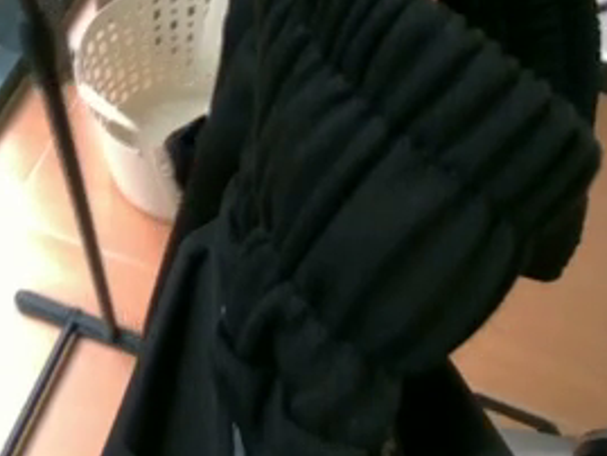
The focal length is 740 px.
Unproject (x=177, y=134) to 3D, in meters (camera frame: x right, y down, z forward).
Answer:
(-0.212, -0.154, 1.219)

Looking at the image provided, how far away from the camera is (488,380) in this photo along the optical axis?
1.40 meters

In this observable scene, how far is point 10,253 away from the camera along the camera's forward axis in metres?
1.39

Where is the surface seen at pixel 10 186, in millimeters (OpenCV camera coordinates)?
(-602, -86, 1462)

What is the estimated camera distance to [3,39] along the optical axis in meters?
1.55

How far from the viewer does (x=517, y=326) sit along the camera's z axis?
57.82 inches

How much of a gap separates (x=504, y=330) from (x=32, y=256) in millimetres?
925

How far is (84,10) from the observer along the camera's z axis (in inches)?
66.40

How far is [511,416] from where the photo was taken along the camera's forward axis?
1358 mm

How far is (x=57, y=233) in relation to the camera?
1426 mm

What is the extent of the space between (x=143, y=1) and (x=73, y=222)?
447mm

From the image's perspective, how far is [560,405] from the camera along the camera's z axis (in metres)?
1.40

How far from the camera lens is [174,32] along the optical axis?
1.46 metres

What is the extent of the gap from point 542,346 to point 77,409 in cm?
88.2

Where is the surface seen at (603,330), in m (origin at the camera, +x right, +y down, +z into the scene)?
(0.578, 0.202, 1.487)
